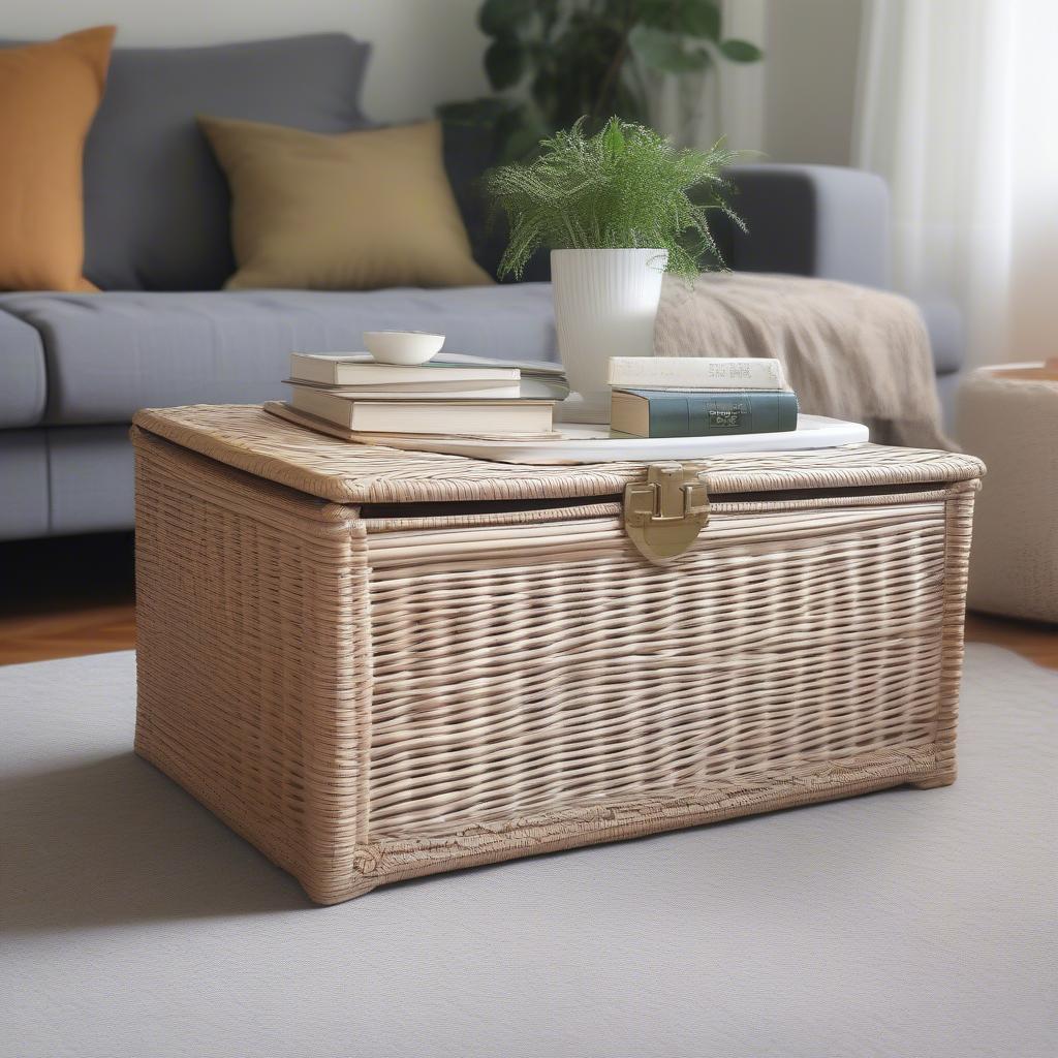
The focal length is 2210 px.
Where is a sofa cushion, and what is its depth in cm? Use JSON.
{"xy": [176, 158], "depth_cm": 391.0}
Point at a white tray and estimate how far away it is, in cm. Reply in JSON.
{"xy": [603, 445], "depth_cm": 230.8}
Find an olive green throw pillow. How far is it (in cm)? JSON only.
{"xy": [341, 209], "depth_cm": 384.5}
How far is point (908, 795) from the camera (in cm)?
247.2
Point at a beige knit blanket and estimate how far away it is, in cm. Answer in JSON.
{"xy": [814, 345], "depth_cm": 339.5}
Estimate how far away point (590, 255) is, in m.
2.510
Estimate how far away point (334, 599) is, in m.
2.125
